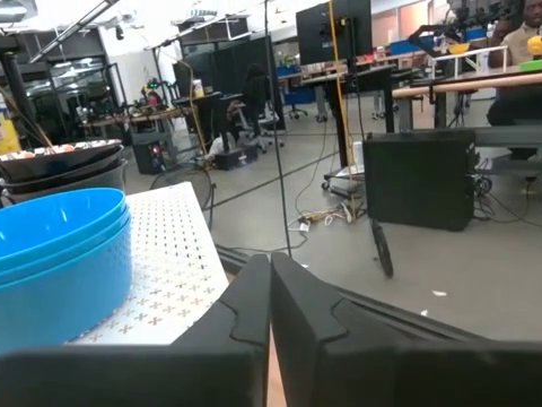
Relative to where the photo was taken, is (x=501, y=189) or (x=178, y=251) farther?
(x=501, y=189)

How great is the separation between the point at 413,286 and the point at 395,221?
804 millimetres

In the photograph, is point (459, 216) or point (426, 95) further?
point (426, 95)

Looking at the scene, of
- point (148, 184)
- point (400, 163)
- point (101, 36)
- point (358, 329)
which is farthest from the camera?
point (101, 36)

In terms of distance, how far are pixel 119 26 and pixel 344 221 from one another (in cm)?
446.7

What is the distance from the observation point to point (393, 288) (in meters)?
1.939

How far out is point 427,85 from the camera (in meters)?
2.536

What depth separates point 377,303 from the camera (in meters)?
1.848

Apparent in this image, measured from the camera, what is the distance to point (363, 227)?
267.3 cm

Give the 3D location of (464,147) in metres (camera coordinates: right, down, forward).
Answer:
(1.121, -0.326, 2.237)

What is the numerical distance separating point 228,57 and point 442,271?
417.5 cm

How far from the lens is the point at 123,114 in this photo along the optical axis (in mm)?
4849

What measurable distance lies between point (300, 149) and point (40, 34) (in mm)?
4016

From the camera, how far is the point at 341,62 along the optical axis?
288.6 centimetres

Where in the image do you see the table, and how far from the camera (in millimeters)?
(521, 78), 2200 millimeters

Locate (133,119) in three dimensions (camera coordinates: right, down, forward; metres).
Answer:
(-1.738, -1.064, 4.453)

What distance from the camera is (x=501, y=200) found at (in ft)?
8.990

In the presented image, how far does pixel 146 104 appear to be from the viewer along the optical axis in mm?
4628
